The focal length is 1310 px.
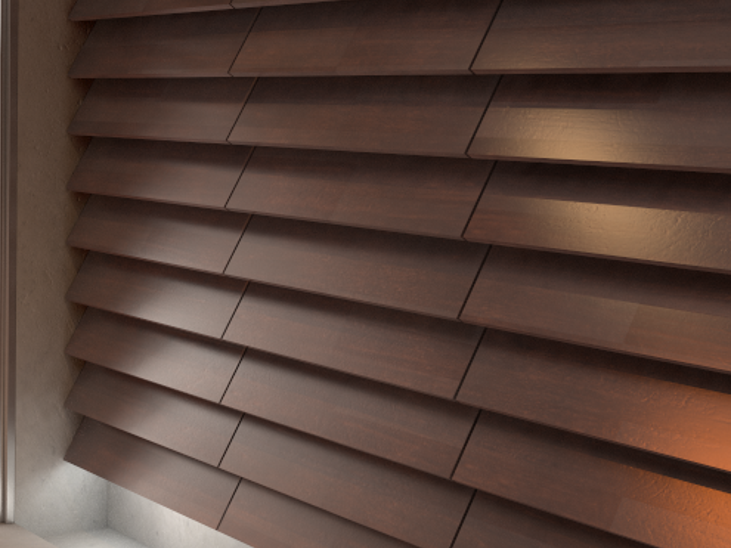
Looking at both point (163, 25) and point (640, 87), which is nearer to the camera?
point (640, 87)

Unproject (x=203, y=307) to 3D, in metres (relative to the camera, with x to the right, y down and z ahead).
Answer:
(-0.48, 0.10, 3.93)

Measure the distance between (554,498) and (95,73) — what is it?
228cm

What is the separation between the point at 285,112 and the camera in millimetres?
3584

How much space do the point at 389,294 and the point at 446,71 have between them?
57cm

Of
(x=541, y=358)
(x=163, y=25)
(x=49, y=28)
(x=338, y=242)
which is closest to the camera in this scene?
(x=541, y=358)

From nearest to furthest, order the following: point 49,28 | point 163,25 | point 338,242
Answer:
point 338,242, point 163,25, point 49,28

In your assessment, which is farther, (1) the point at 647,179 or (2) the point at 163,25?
(2) the point at 163,25

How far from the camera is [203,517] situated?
392 centimetres

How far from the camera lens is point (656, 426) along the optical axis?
8.57 feet

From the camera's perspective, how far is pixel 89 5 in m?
4.37

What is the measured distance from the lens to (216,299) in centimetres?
391

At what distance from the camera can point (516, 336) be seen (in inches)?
118

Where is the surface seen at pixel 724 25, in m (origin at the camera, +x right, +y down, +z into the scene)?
(0.68, -0.47, 2.48)

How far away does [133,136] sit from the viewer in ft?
13.6

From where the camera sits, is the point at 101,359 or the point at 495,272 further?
the point at 101,359

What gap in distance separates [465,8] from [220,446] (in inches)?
60.3

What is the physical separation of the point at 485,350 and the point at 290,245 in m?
0.79

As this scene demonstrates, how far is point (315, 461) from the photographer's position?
356cm

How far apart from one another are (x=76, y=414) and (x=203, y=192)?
118 centimetres

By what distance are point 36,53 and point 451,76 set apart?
181 centimetres

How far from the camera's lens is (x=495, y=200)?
117 inches

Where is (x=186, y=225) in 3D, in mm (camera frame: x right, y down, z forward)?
(-546, -149, 4034)
